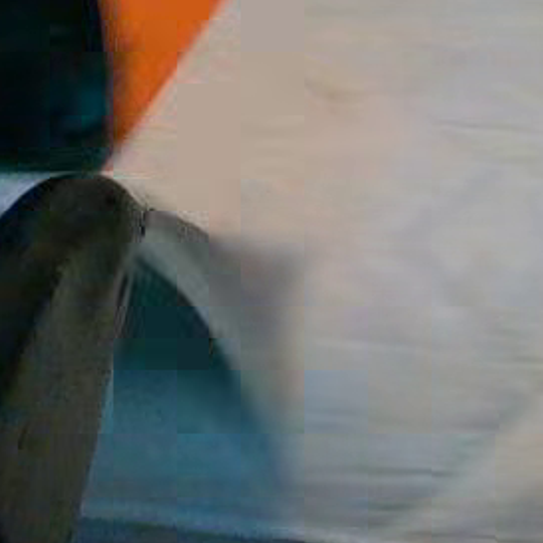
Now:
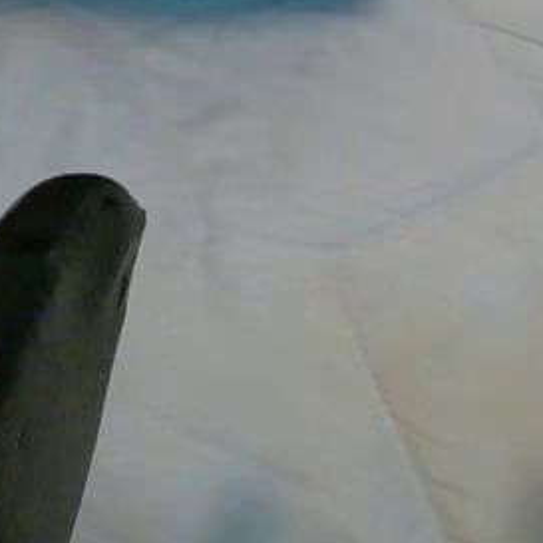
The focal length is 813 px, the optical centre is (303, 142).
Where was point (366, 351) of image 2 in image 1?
[420, 280]
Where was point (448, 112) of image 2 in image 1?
[420, 173]
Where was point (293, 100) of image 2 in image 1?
[335, 182]
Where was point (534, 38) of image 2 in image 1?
[452, 135]
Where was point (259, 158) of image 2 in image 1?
[328, 209]
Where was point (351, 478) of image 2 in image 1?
[432, 337]
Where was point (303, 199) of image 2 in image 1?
[360, 223]
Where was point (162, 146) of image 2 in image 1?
[271, 213]
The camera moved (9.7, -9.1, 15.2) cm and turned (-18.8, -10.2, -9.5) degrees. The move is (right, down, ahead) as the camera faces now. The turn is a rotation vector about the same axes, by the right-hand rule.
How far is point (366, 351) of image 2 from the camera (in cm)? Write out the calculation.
In image 1: (420, 280)
Lens distortion: small
With the camera's turn undone = (420, 280) rotated by (18.8, 10.2, 9.5) degrees = (570, 42)
Parallax in y = 42 - 351 = -309 px
Pixels from centre = 42 - 142 = -100 px
Depth = (focal length × move down - pixels from centre × move ahead) / parallax = (813 × (-9.1) - (-100) × 15.2) / (-309) = (-7398.3 - (-1520)) / (-309) = -5878.3 / (-309) = 19.0 cm
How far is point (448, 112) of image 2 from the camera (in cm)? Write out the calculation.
In image 1: (420, 173)
Lens distortion: small
With the camera's turn undone = (420, 173) rotated by (18.8, 10.2, 9.5) degrees = (598, -71)
Parallax in y = -71 - 112 = -183 px
Pixels from centre = -71 - 142 = -213 px
Depth = (focal length × move down - pixels from centre × move ahead) / parallax = (813 × (-9.1) - (-213) × 15.2) / (-183) = (-7398.3 - (-3237.6)) / (-183) = -4160.7 / (-183) = 22.7 cm
